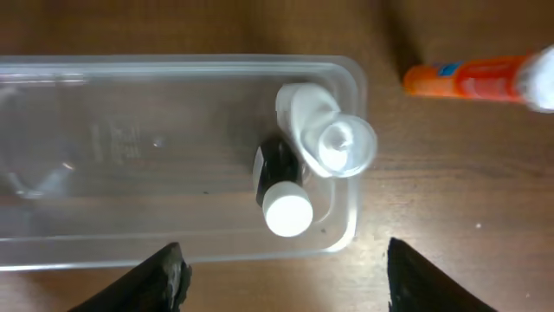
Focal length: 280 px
The white cap at (287, 204) is placed, relative to the container at (133, 133), to the right in this shot.
Along the image's vertical axis, the container at (133, 133) is displaced from the white cap at (287, 204) in this direction: up.
In terms of distance from the viewer, the white cap at (287, 204) is, compared with the container at (133, 133), closer.
